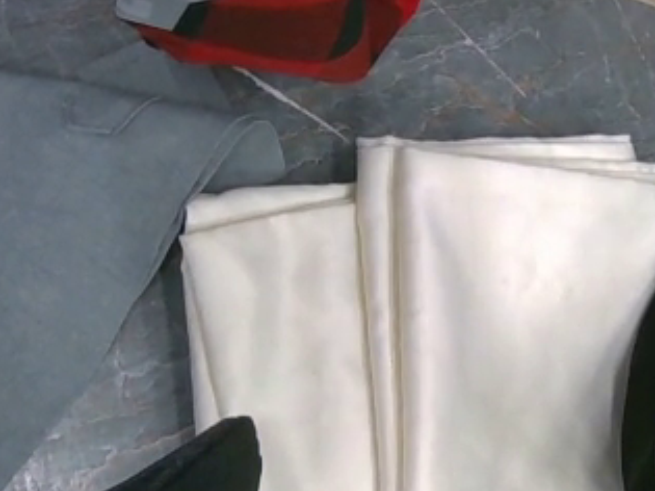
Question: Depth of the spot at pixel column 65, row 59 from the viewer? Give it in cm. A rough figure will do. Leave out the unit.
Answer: 34

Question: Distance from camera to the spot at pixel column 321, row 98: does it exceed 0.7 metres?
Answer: no

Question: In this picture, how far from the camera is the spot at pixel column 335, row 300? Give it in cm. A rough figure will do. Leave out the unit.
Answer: 33

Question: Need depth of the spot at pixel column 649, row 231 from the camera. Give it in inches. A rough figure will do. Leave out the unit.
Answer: 14

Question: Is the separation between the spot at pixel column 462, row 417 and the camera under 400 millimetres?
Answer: yes

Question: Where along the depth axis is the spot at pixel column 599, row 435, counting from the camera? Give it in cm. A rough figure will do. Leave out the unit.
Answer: 35

